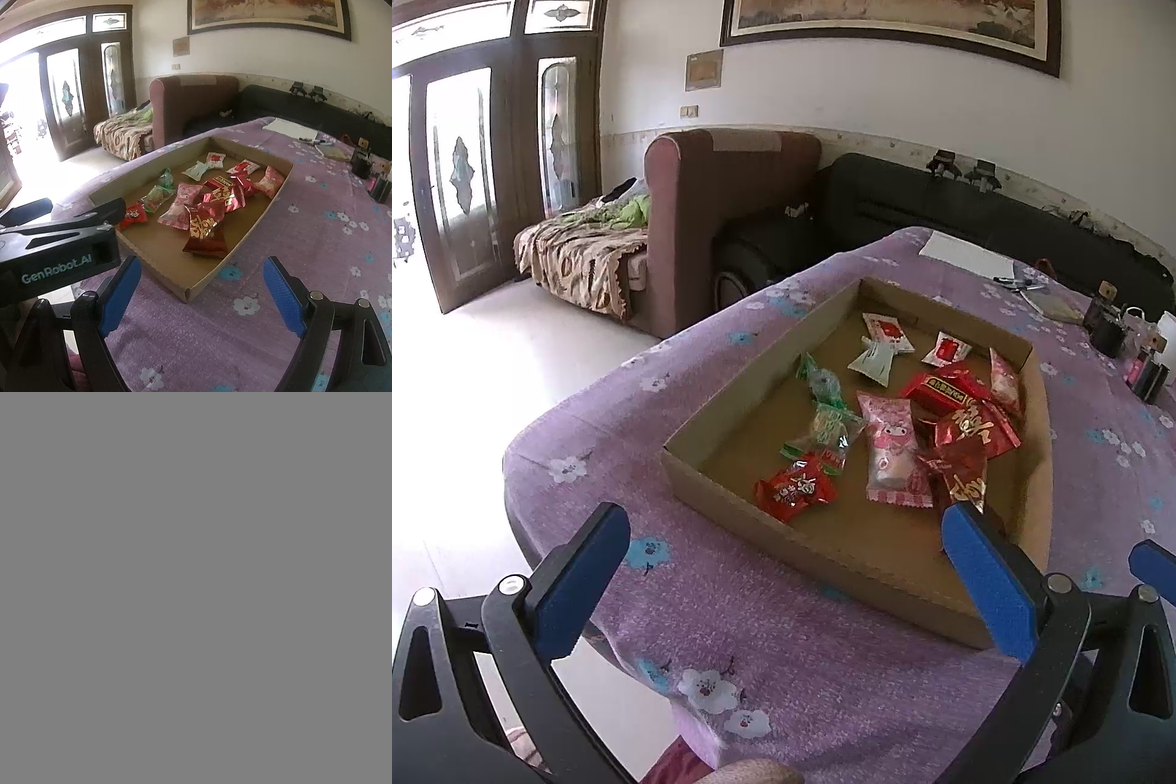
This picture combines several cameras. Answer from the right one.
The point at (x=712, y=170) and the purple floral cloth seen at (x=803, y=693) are 142.6 cm apart.
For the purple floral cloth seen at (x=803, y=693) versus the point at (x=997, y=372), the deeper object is the point at (x=997, y=372).
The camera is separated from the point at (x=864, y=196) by 148.2 cm.
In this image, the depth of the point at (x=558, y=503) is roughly 17.7 cm.
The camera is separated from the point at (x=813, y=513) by 19.7 cm.
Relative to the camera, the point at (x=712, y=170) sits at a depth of 116.3 cm.
